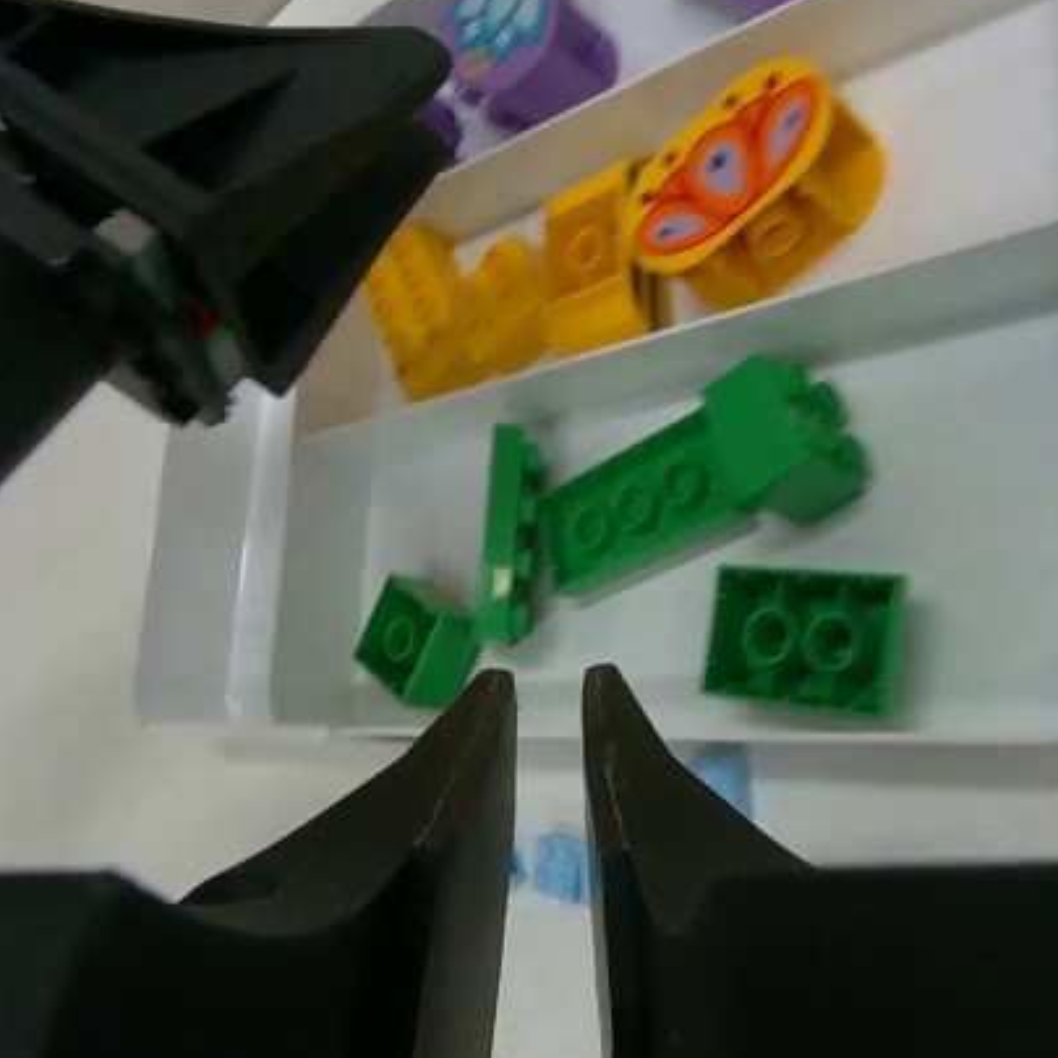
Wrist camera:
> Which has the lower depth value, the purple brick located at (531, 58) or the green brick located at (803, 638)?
green brick
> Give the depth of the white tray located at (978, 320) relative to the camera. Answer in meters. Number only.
0.239
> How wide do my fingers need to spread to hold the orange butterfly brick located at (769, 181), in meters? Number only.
0.059
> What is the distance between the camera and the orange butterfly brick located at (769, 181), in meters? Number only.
0.249
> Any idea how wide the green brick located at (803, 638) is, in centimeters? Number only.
3.0
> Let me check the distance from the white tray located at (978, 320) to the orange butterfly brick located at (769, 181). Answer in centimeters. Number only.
6.0
